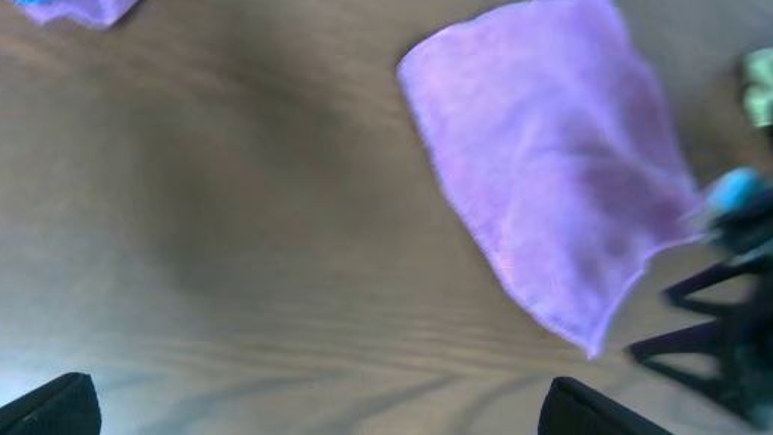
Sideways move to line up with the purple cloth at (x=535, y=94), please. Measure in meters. 0.200 to the right
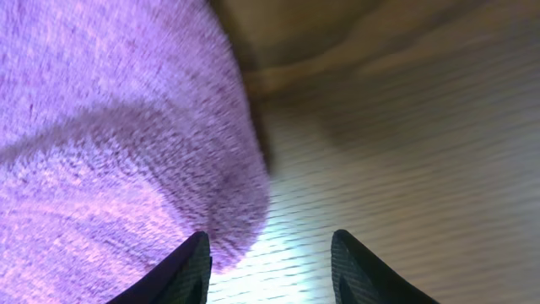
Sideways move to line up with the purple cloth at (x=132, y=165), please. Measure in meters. 0.057 to the left
